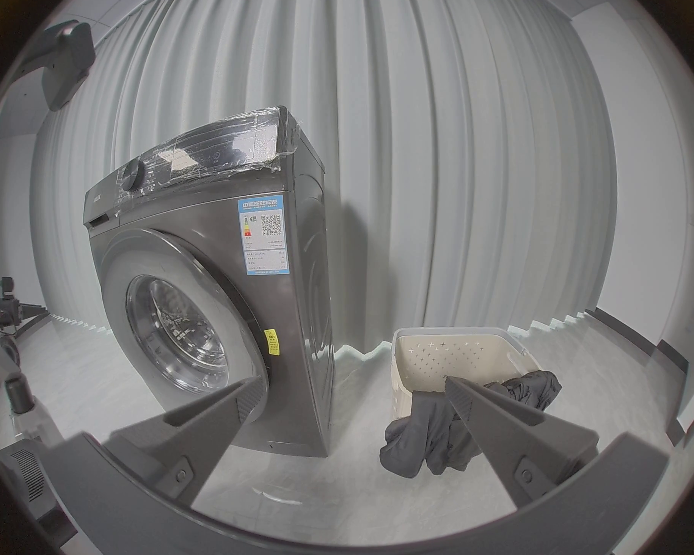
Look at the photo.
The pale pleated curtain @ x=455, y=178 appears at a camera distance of 71.7 centimetres.
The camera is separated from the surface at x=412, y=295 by 87.2 centimetres.
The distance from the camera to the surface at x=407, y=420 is 34.2 centimetres.
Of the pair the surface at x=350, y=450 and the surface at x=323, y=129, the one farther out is the surface at x=323, y=129.
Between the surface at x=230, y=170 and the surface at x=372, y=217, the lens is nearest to the surface at x=230, y=170.
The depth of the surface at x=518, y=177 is 70.7 centimetres.
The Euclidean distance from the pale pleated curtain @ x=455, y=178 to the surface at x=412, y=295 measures 54.8 centimetres.
